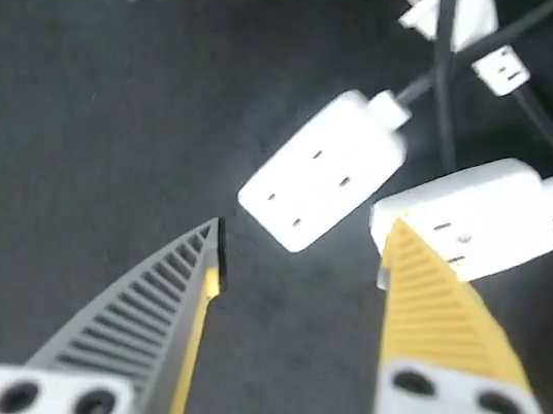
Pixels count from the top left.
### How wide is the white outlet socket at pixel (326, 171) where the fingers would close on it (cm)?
3.1 cm.

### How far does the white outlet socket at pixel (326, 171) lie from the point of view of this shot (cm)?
14.8 cm.

